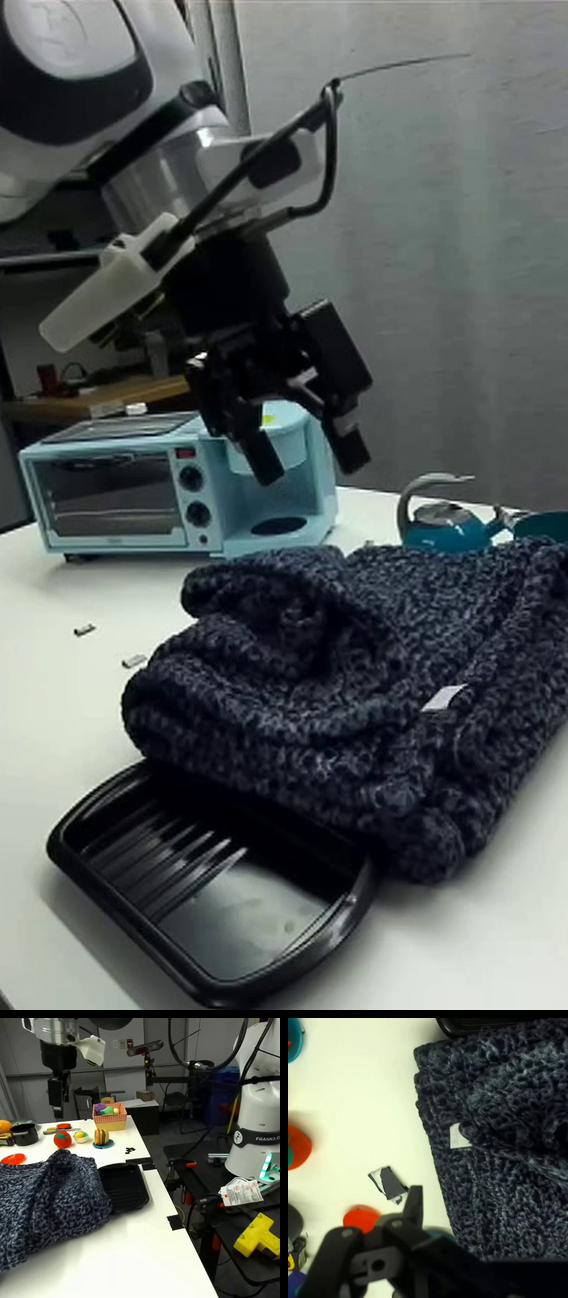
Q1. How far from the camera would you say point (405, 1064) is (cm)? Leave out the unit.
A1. 42.7

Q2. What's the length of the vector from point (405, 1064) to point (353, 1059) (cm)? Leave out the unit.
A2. 8.4

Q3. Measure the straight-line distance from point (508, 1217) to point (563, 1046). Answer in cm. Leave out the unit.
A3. 23.0

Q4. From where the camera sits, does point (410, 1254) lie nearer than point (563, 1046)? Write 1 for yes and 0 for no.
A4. 1

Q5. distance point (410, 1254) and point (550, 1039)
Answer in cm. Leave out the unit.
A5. 27.2

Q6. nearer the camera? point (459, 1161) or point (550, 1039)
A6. point (550, 1039)

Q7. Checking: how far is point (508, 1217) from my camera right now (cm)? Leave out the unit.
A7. 39.7

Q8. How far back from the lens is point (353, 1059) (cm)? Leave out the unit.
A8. 44.6

